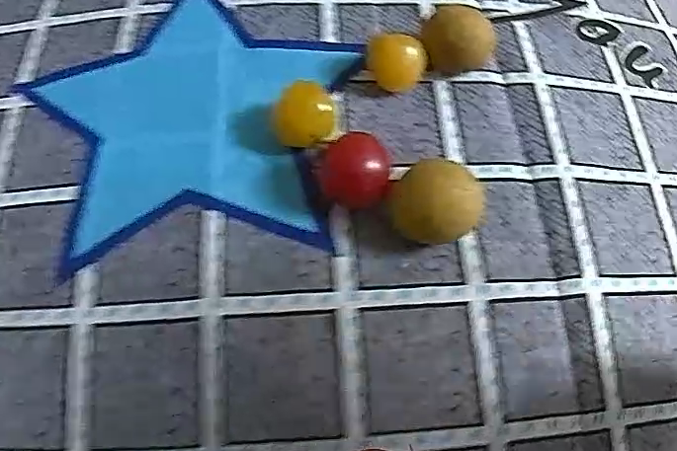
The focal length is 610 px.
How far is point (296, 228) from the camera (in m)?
0.183
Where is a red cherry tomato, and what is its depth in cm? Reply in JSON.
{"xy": [352, 168], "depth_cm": 17.3}
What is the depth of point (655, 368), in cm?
18.2
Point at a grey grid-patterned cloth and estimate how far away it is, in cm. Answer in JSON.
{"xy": [77, 435], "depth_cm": 15.3}
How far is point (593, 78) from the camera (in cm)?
22.2
